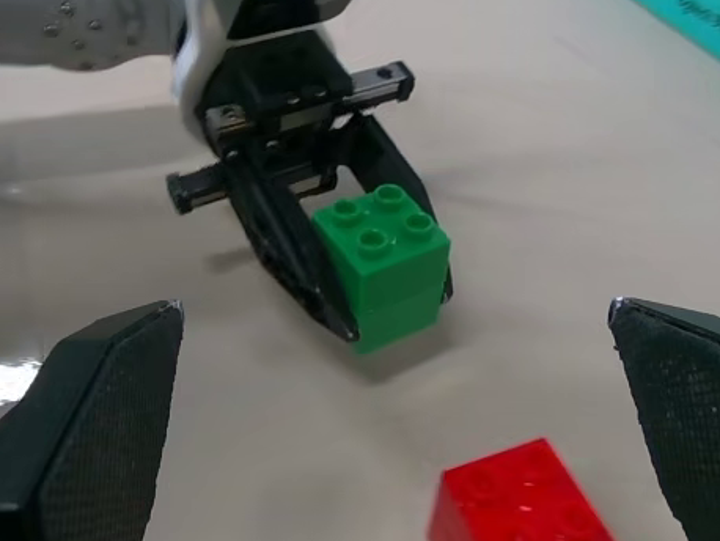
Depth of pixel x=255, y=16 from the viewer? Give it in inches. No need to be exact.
7
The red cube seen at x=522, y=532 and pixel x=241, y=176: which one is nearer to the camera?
red cube seen at x=522, y=532
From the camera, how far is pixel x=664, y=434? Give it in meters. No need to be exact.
0.09
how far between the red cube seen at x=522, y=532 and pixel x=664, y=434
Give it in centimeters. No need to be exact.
7
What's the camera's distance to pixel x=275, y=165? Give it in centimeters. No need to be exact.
22
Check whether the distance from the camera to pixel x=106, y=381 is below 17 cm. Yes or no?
yes
